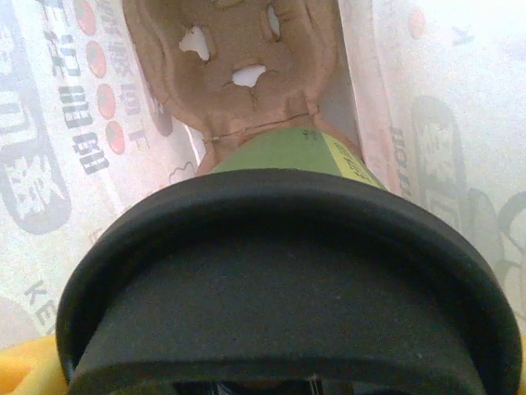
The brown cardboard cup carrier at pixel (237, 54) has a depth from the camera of 18.0 cm.
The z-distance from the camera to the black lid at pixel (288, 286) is 4.8 cm.
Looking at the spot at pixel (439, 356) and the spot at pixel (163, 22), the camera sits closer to the spot at pixel (439, 356).
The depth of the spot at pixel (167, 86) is 17.8 cm.
